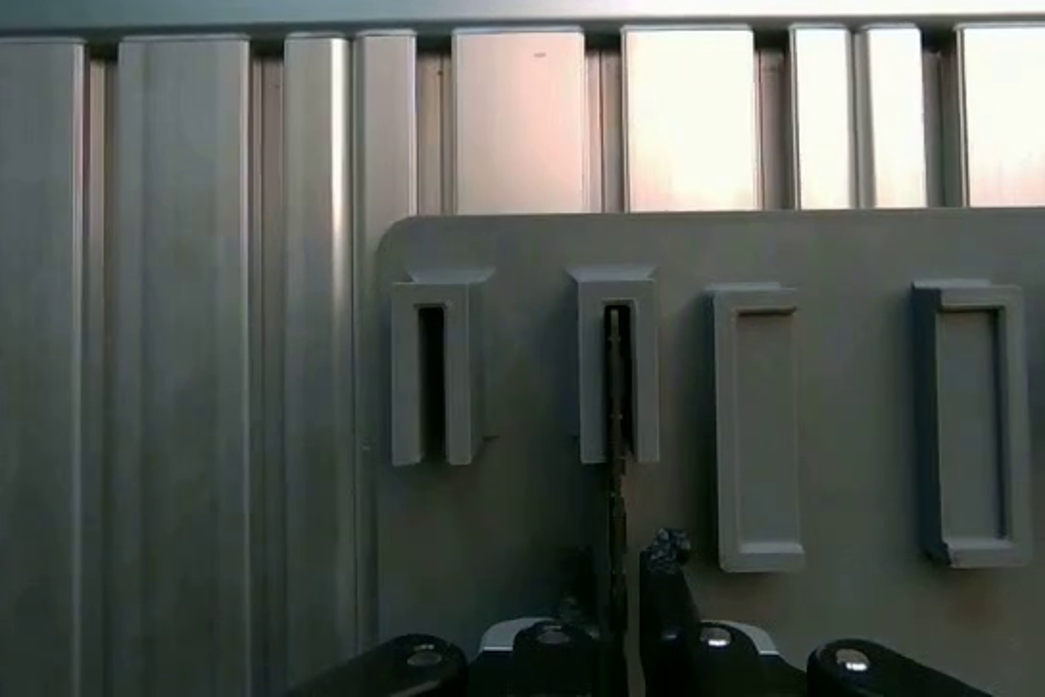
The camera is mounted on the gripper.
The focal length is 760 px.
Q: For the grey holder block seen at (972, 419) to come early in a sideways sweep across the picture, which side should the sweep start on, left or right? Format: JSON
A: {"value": "right"}
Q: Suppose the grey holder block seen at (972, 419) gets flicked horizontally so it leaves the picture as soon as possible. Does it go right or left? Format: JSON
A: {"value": "right"}
